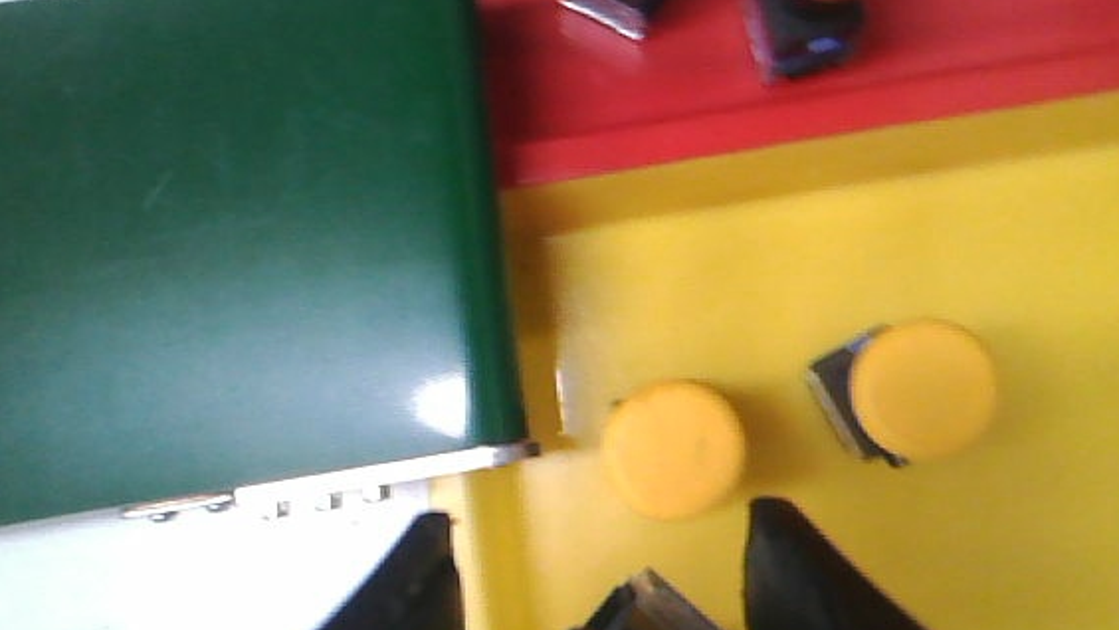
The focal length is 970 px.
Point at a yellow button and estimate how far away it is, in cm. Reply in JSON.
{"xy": [923, 379], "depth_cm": 25.6}
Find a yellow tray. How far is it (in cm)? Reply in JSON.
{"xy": [1064, 551], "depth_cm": 32.4}
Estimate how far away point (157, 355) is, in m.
0.272
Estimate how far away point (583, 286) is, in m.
0.336
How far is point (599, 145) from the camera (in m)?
0.310
